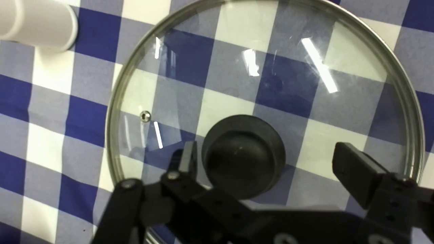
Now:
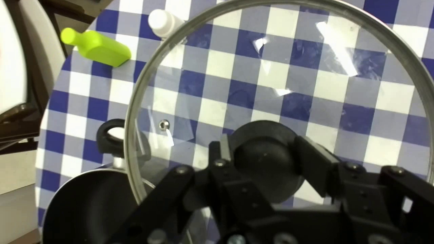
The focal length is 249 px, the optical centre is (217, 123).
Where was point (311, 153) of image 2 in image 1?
on the gripper
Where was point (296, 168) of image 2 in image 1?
moved
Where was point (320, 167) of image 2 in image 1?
on the gripper
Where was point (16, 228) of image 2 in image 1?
out of view
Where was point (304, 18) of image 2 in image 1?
out of view
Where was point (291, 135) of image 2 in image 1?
moved
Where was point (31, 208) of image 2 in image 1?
out of view
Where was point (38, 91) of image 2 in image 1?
out of view
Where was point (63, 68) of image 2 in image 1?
out of view
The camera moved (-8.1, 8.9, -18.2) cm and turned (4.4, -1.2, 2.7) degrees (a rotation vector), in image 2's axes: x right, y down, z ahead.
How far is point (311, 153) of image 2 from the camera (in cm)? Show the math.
Match in image 1: it moves with the camera, so can't triangulate
Depth ≈ 14.4 cm
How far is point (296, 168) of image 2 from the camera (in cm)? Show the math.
Match in image 1: it moved, so can't triangulate
Depth ≈ 15.3 cm
